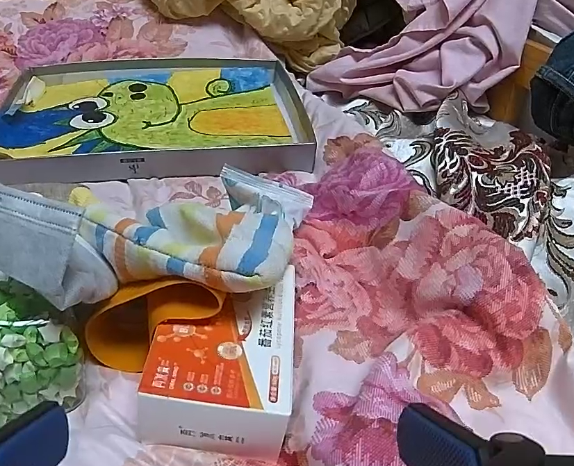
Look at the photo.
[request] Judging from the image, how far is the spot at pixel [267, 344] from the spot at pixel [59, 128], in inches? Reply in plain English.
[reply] The spot at pixel [59, 128] lies at a distance from the spot at pixel [267, 344] of about 17.5 inches.
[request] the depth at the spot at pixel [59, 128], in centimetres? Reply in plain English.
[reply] In this image, the depth of the spot at pixel [59, 128] is roughly 57.9 centimetres.
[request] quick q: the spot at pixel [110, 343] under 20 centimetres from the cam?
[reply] No.
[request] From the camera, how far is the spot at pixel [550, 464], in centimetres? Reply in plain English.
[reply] In camera coordinates, the spot at pixel [550, 464] has a depth of 8.0 centimetres.
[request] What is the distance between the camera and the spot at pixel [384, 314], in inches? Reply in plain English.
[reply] The spot at pixel [384, 314] has a depth from the camera of 14.3 inches.
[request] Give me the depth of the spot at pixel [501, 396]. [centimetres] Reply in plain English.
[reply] The range from the camera to the spot at pixel [501, 396] is 29.4 centimetres.
